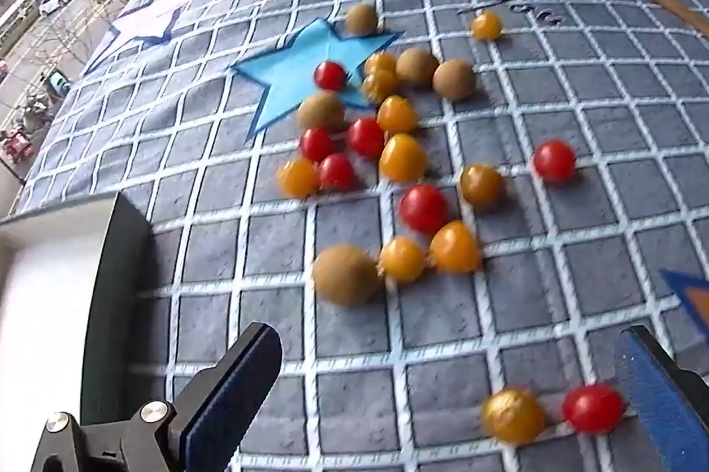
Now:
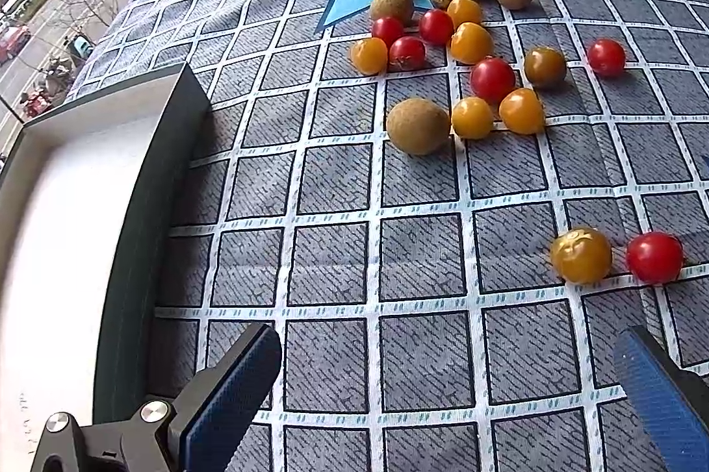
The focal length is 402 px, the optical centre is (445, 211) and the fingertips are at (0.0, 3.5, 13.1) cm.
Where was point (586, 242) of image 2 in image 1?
[515, 410]
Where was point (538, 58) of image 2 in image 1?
[474, 178]
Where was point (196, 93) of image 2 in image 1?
[134, 218]
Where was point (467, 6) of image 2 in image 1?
[399, 109]
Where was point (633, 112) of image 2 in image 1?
[584, 226]
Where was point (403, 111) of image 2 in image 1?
[329, 262]
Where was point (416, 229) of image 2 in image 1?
[350, 384]
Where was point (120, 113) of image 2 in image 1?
[70, 227]
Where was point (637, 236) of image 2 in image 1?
[577, 383]
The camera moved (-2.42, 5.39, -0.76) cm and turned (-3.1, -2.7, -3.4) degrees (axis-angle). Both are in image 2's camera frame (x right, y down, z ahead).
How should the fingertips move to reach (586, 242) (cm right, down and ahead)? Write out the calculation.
In image 1: (515, 410)
Lens distortion: too large to triangulate
Depth ≈ 13.9 cm
Right of the camera ≈ 5.1 cm
Down from the camera ≈ 1.1 cm
Offset = (right, down, depth) - fingertips = (5.1, 1.1, 13.9) - (0.0, 3.5, 13.1) = (5.1, -2.4, 0.8) cm
Between the fingers? no
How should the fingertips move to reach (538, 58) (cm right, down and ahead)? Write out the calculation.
In image 1: (474, 178)
Lens distortion: too large to triangulate
Depth ≈ 18.8 cm
Right of the camera ≈ 4.7 cm
Down from the camera ≈ -7.7 cm
Offset = (right, down, depth) - fingertips = (4.7, -7.7, 18.8) - (0.0, 3.5, 13.1) = (4.7, -11.2, 5.7) cm
Between the fingers? no
